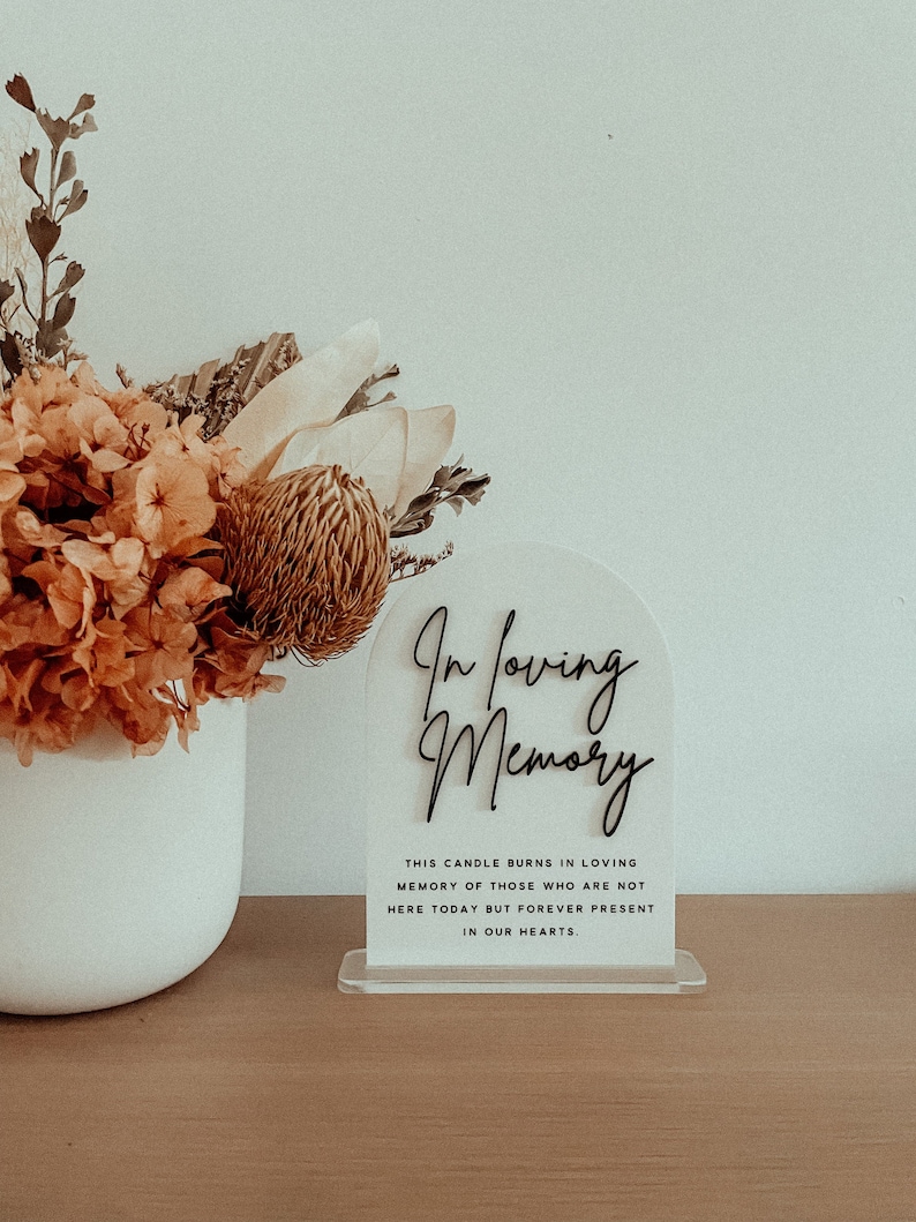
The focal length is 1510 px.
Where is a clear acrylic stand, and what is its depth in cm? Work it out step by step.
Location: (520, 979)
Endpoints: (337, 979), (704, 979)
Size in the image = 704 − 337 = 367 px
True size ≈ 17.7 cm
Distance = focal length × true size / size in the image = 1510 × 17.7 / 367 = 72.8 cm
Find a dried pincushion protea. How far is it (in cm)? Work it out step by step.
Location: (307, 559)
Endpoints: (294, 471), (318, 661)
Size in the image = √((318 − 294)² + (661 − 471)²) = 192 px
True size ≈ 8.3 cm
Distance = focal length × true size / size in the image = 1510 × 8.3 / 192 = 65.3 cm
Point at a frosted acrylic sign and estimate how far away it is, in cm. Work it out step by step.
Location: (520, 776)
Endpoints: (509, 986), (524, 545)
Size in the image = √((524 − 509)² + (986 − 545)²) = 441 px
True size ≈ 21.6 cm
Distance = focal length × true size / size in the image = 1510 × 21.6 / 441 = 74.0 cm
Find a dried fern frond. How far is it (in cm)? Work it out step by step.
Location: (226, 382)
Endpoints: (171, 410), (298, 349)
Size in the image = √((298 − 171)² + (410 − 349)²) = 141 px
True size ≈ 7.6 cm
Distance = focal length × true size / size in the image = 1510 × 7.6 / 141 = 81.4 cm
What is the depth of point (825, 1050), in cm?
66.9
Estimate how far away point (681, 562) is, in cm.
84.8
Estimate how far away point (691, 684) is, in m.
0.853
